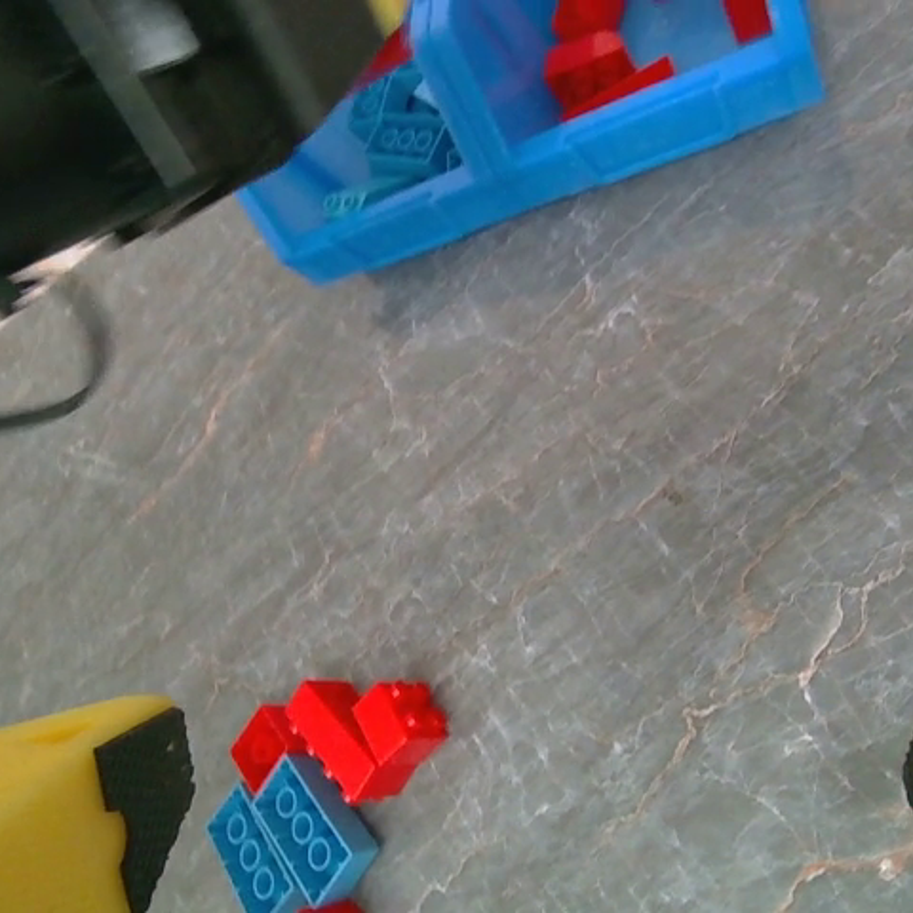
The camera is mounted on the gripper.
Taking the top-left corner as the origin, which would have the minimum y pixel coordinate, the on-edge light blue lego at (263, 885) or the red lego at (267, 737)? the red lego
If the camera turned away from the on-edge light blue lego at (263, 885) by mistake, from which edge of the view would the on-edge light blue lego at (263, 885) leave, right or left? left
In pixel coordinates where y counts downward from the top row, which of the on-edge light blue lego at (263, 885) or the red lego at (267, 737) has the larger y value? the on-edge light blue lego
Is the on-edge light blue lego at (263, 885) closer to the image's left edge than to its right edge? yes
